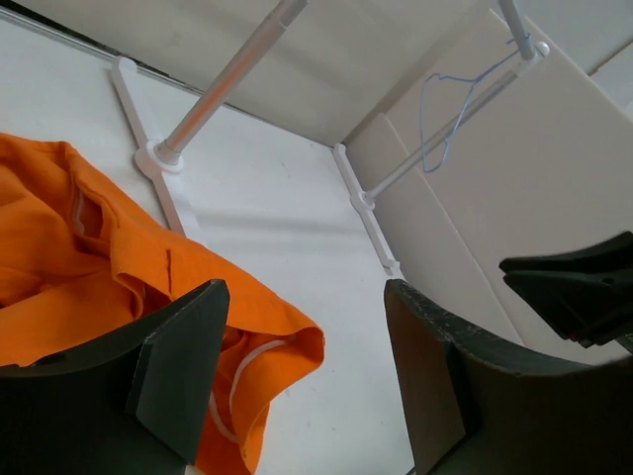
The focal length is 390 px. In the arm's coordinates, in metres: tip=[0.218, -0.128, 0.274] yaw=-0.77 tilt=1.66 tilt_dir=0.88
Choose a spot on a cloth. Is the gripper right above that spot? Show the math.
Cloth: pixel (89, 264)
Going straight down, the gripper lands at: (67, 457)
Gap right in the image ≈ -0.056 m (measured in the arm's xy plane; from this camera angle, the point appears right of the landing spot)
Gap up in the image ≈ 0.124 m
Image right, in the arm's axes = (cos(yaw), sin(yaw)) = (cos(-0.77), sin(-0.77)) = (0.718, -0.696)
Image up, in the arm's axes = (-sin(yaw), cos(yaw)) = (0.696, 0.718)
Move = gap right · image right + gap up · image up = -0.056 · (0.718, -0.696) + 0.124 · (0.696, 0.718) = (0.046, 0.128) m
Target = tip + move = (0.218, -0.128) + (0.046, 0.128) = (0.264, 0.000) m
Distance to move = √(0.046² + 0.128²) = 0.136 m
Lined up (within 0.02 m)? 0.136 ≥ 0.02, so no
